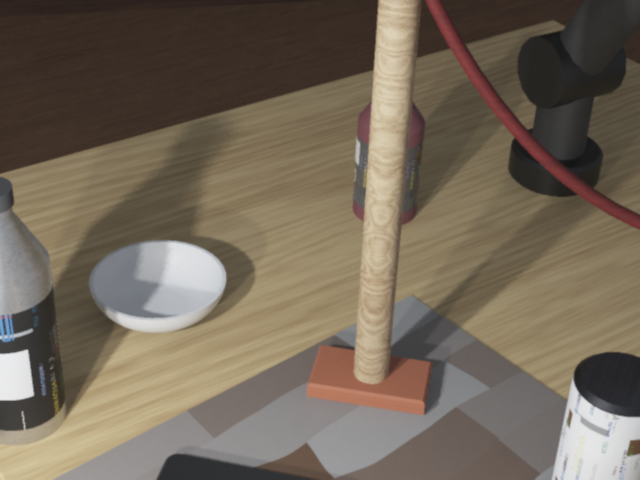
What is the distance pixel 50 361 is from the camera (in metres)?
0.885

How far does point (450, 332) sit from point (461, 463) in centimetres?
16.0

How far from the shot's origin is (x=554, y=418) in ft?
3.120

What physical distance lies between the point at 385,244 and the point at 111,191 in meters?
0.428

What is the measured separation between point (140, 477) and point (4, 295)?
0.563 ft

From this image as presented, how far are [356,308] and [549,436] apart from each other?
219 millimetres

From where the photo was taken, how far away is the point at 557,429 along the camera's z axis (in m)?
0.941

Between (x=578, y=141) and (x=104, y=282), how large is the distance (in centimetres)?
50.8

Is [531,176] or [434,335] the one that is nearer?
[434,335]

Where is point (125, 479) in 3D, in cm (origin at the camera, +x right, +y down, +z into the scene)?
(-14.4, 17.8, 87.9)

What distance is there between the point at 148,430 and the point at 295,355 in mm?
148

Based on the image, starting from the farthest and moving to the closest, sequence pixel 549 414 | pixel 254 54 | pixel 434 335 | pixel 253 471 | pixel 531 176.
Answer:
pixel 254 54
pixel 531 176
pixel 434 335
pixel 549 414
pixel 253 471

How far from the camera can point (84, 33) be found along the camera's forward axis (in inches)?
117.62

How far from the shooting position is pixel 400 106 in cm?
81.5

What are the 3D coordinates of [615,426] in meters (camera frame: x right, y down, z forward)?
(0.197, 0.124, 0.788)

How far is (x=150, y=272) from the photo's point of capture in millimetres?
1080

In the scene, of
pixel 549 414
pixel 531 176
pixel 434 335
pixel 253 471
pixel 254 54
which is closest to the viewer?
pixel 253 471

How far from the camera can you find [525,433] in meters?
0.935

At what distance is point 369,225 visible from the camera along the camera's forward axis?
2.871ft

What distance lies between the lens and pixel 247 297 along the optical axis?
1.072 metres

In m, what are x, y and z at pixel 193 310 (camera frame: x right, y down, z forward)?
(-0.112, 0.062, 1.047)

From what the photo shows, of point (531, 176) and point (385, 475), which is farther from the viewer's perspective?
point (531, 176)
